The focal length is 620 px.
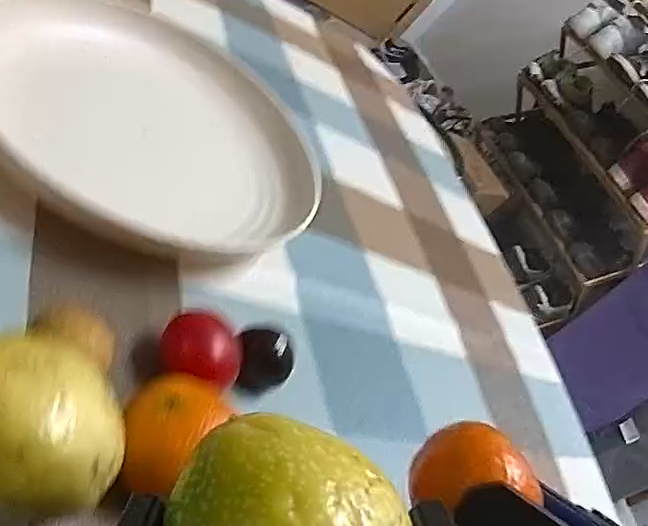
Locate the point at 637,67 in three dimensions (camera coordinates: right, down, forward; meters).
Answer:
(0.905, -0.593, 1.563)

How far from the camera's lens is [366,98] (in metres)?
0.565

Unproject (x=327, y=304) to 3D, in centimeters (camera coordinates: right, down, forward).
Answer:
(0.2, 2.1, 31.1)

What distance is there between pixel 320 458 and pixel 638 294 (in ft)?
5.163

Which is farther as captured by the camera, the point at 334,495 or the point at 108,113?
the point at 108,113

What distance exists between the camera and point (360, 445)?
26.0cm

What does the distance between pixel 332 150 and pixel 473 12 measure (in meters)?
2.514

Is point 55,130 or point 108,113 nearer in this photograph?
point 55,130

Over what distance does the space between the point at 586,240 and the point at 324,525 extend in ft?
5.747

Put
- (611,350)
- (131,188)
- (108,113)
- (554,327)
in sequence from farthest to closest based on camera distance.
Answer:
1. (554,327)
2. (611,350)
3. (108,113)
4. (131,188)

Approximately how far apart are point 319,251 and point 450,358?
10.1cm

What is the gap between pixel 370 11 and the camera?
2708 millimetres

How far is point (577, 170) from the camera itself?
179.9 centimetres

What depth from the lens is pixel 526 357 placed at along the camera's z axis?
42.9 centimetres

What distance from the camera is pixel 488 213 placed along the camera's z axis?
74.29 inches

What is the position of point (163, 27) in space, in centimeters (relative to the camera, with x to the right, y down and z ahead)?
(-9.7, -14.9, 35.5)

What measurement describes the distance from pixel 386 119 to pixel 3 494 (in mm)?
496

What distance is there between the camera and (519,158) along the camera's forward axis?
182.3 centimetres

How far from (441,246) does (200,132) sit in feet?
0.665

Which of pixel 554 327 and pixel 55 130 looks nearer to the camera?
pixel 55 130

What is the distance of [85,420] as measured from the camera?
0.435ft

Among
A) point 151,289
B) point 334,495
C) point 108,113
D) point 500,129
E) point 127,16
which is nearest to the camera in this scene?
point 334,495

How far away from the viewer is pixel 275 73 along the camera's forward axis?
47.0 centimetres
